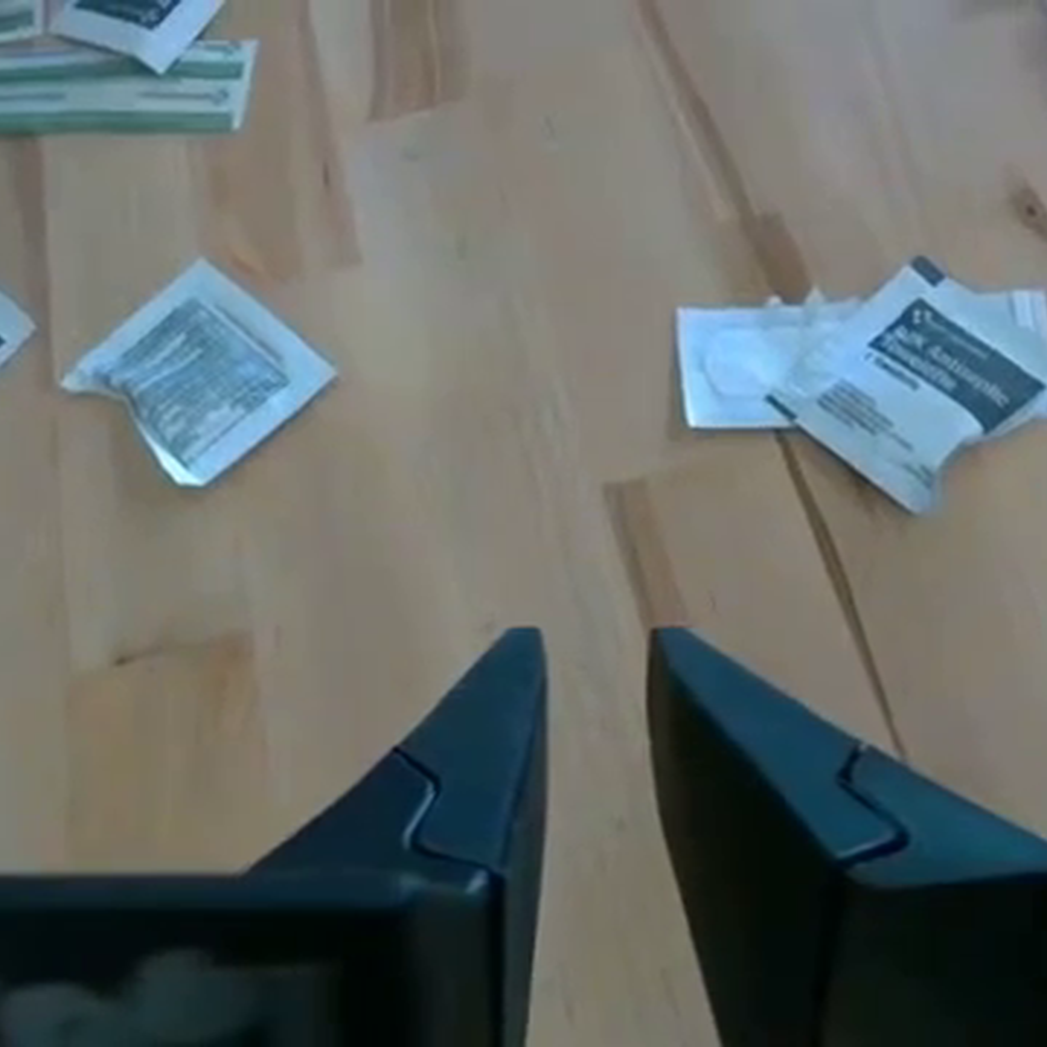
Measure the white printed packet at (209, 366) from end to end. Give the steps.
Physical size ≈ 4.5 cm
Edges: (143, 433), (267, 310)
Size in pixels = √((267 − 143)² + (433 − 310)²) = 175 px
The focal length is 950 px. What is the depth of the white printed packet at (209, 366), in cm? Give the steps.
Distance from the camera = focal length × physical size ÷ size in pixels = 950 × 4.5 ÷ 175 = 24.4 cm
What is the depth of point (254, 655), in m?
0.217
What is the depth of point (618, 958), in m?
0.188
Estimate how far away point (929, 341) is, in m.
0.228
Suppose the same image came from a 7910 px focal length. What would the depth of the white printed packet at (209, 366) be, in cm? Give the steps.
Distance from the camera = focal length × physical size ÷ size in pixels = 7910 × 4.5 ÷ 175 = 203.4 cm
